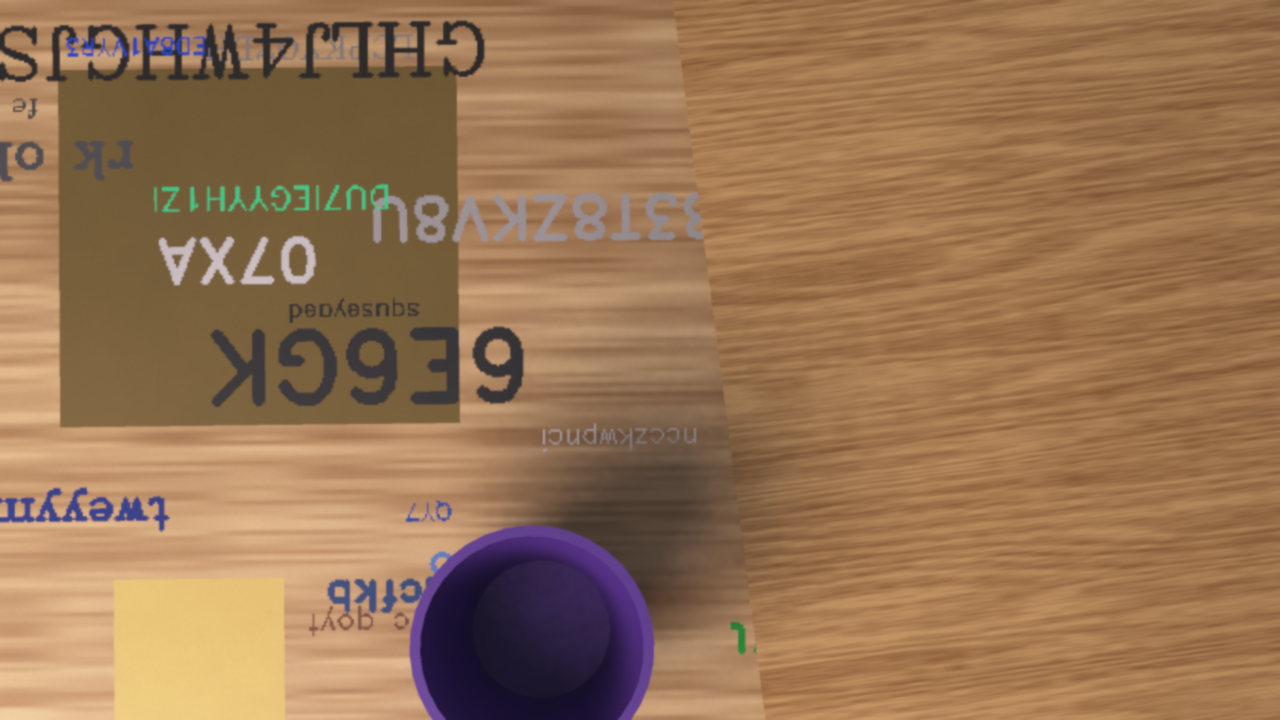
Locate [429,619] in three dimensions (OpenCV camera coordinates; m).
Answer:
(-0.060, 0.074, 0.787)

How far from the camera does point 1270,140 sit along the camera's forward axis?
33.91 inches

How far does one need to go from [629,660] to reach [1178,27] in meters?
0.263

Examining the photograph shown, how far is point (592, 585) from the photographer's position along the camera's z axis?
854 mm

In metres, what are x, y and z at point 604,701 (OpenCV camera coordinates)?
(-0.010, 0.100, 0.811)

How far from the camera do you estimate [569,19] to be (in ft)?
2.831

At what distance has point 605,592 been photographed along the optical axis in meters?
0.838

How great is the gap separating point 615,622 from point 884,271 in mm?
138

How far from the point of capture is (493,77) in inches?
33.96

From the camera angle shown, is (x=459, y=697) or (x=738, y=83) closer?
(x=459, y=697)

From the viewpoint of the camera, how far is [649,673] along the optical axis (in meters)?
0.779

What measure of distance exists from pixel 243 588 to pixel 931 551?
0.214 metres

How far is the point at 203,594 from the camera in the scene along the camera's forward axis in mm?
858

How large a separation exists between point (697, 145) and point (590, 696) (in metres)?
0.174

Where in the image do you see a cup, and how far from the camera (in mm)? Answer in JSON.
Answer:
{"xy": [531, 631], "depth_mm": 854}

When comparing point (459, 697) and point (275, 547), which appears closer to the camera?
point (459, 697)

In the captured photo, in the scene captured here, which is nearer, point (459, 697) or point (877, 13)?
point (459, 697)

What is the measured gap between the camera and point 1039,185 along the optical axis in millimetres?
861
